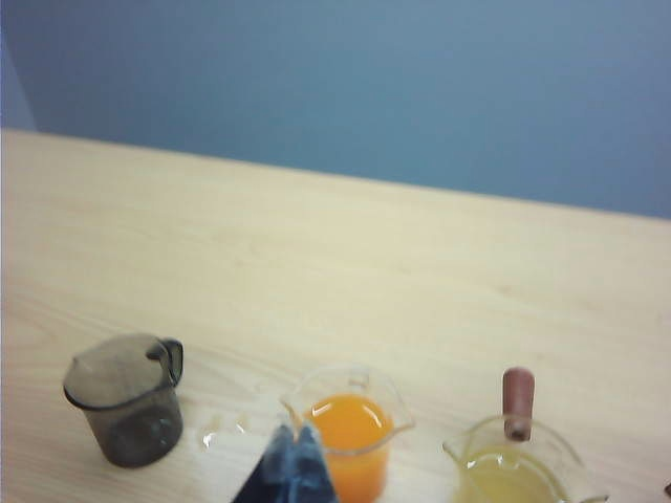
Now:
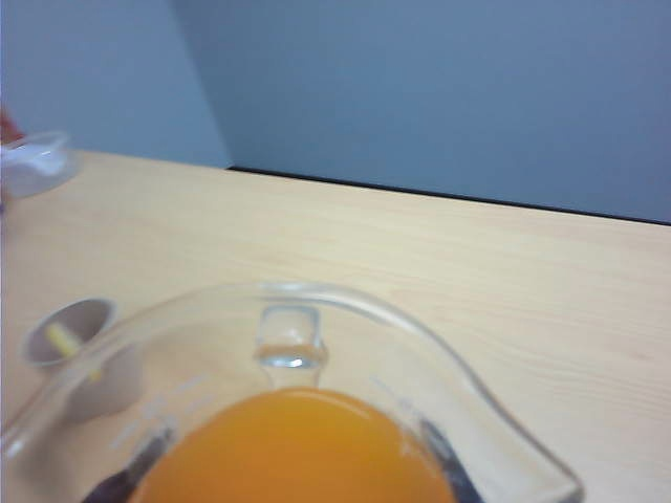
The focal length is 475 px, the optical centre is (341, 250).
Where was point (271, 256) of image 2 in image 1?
[85, 208]
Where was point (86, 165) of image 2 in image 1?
out of view
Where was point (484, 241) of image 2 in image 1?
[298, 198]
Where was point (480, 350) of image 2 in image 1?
[287, 275]
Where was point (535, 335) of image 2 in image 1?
[332, 263]
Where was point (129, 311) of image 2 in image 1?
out of view
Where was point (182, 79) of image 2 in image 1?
out of view
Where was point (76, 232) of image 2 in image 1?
out of view
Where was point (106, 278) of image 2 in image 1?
out of view
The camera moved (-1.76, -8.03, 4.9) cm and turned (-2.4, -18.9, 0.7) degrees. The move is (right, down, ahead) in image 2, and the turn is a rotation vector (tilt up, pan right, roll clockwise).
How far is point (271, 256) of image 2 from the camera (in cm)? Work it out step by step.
Match in image 1: (85, 208)
Lens distortion: small
Without the rotation = (85, 208) rotated by (2.4, 18.9, -0.7) degrees = (261, 195)
Parallax in y = 195 − 256 = -61 px
Pixels from centre = 195 − 250 = -55 px
Depth = (focal length × move down − pixels from centre × move ahead) / parallax = (475 × (-8.03) − (-55) × 4.9) / (-61) = (-3814.25 − (-269.5)) / (-61) = -3544.75 / (-61) = 58.1 cm
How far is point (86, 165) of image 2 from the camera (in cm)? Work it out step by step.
Match in image 1: out of view, so can't triangulate
Estimated depth ≈ 102.6 cm
